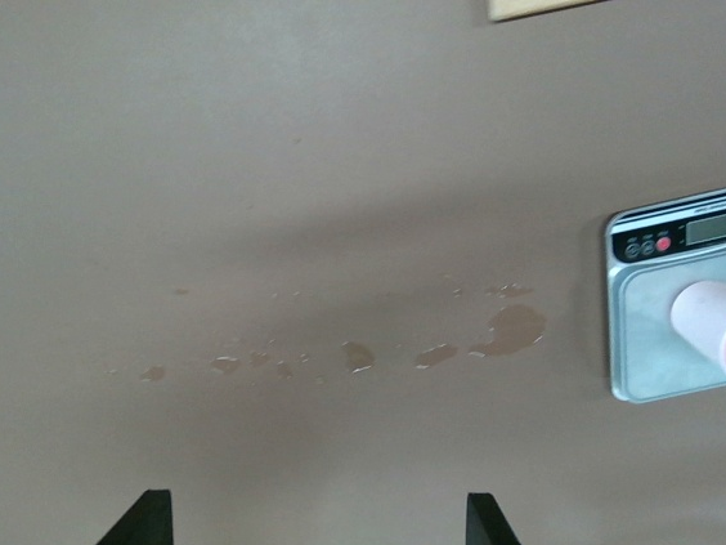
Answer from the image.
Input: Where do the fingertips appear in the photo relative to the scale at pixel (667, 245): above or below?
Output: below
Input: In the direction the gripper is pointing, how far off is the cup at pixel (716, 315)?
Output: ~0.252 metres
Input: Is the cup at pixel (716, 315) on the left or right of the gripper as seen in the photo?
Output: right
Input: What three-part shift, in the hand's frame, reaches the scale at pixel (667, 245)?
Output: 0.306 metres right, then 0.101 metres up, then 0.312 metres forward
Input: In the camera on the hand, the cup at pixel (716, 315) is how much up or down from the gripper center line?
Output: 0.040 metres up
